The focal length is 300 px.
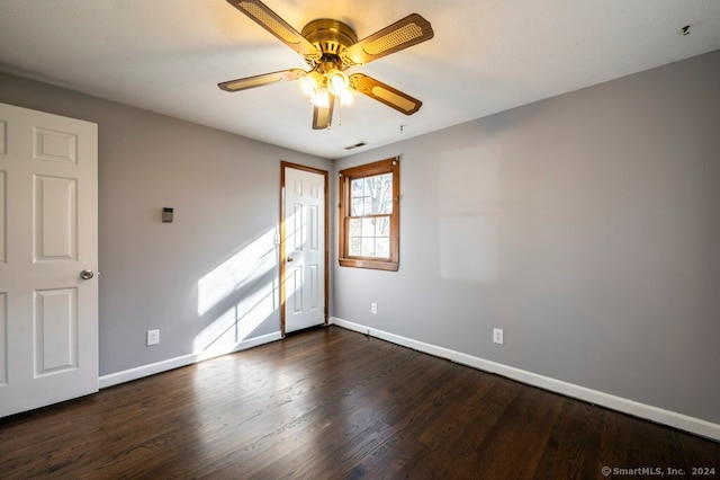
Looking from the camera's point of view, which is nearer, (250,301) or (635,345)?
(635,345)

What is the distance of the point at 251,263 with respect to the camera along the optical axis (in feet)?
11.0

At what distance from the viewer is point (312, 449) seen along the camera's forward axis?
175 centimetres

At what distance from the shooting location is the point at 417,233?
10.9ft

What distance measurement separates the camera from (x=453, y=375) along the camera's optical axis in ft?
8.86

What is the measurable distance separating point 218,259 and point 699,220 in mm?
3824

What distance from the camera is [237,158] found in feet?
10.7

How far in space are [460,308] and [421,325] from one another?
1.72ft

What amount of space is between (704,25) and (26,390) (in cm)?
473

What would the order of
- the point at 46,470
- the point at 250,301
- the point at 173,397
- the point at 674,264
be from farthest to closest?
1. the point at 250,301
2. the point at 173,397
3. the point at 674,264
4. the point at 46,470

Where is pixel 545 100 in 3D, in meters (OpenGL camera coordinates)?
(1.52, 1.14, -2.44)

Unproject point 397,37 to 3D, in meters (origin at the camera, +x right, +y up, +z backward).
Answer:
(0.16, 0.85, -1.25)

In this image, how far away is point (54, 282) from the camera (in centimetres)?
217

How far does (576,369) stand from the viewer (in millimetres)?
2305

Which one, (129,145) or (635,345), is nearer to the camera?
(635,345)

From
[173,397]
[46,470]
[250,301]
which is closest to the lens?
[46,470]

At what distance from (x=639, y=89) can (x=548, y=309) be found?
1.70 meters

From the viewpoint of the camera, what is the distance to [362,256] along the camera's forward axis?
13.0ft

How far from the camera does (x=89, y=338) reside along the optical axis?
90.3 inches

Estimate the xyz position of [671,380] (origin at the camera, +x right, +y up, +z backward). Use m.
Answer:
(2.04, -0.92, -1.96)

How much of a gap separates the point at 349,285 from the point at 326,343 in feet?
2.80

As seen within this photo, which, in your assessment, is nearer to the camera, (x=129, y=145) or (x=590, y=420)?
(x=590, y=420)

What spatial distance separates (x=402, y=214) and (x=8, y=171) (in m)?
3.20
